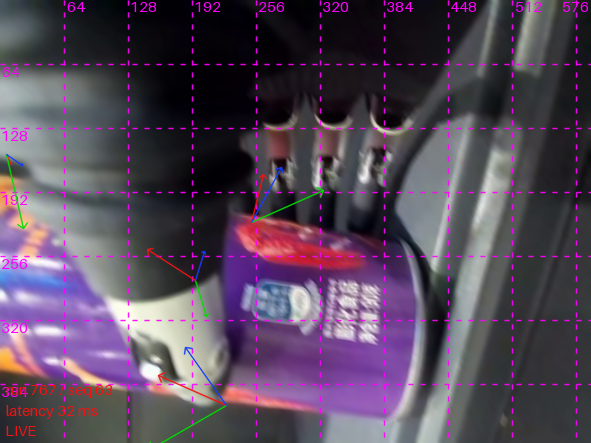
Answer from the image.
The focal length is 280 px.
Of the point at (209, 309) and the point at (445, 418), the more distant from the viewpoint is the point at (445, 418).
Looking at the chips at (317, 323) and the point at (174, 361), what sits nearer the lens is the point at (174, 361).
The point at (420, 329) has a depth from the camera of 12.0 centimeters.
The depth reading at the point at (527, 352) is 12.1 centimeters.
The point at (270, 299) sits 11.4 centimeters from the camera.
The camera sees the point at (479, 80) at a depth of 11.1 centimeters.
